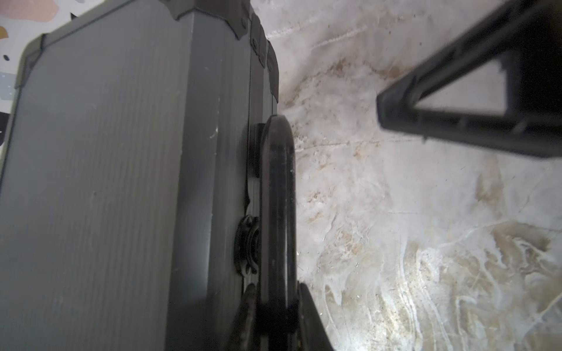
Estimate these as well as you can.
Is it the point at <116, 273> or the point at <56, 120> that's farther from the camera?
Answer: the point at <56, 120>
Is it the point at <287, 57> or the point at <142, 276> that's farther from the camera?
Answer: the point at <287, 57>
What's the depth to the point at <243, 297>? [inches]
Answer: ~2.8 inches
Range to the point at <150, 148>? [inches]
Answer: ~3.6 inches
